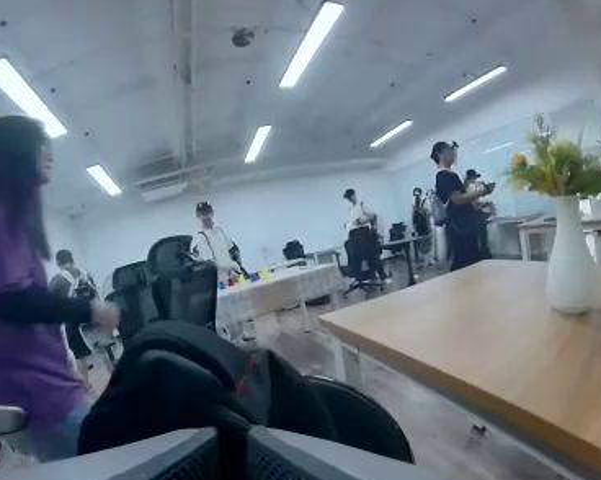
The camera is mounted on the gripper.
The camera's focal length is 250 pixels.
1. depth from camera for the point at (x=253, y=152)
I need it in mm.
4553
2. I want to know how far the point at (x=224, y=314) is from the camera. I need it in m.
1.620
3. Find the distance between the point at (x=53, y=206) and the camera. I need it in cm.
345.1
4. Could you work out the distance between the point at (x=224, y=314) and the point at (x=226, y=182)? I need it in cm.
436.4
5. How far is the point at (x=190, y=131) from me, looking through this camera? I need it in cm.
407.6
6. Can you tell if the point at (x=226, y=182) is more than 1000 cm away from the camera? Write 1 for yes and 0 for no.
0
